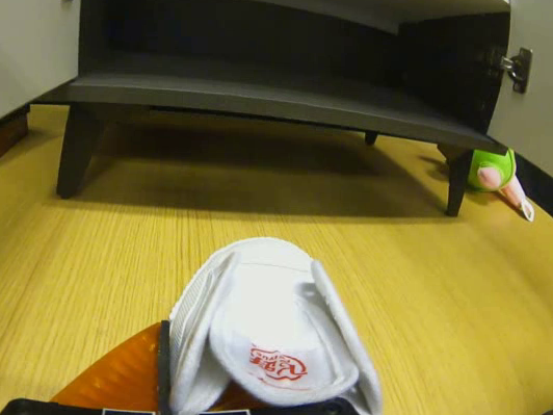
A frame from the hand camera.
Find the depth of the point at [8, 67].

4 in

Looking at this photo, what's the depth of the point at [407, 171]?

20 in

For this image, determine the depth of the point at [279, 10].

16 in

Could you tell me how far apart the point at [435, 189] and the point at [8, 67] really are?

21 in

